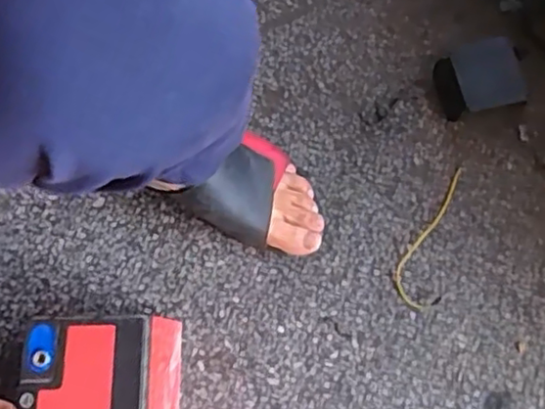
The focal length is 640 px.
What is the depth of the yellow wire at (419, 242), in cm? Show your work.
Opposite edges: (455, 170), (432, 306)
Real size ≈ 12.5 cm
Apparent size = √((455 − 432)² + (306 − 170)²) = 138 px
Depth = focal length × real size ÷ apparent size = 640 × 12.5 ÷ 138 = 58.0 cm
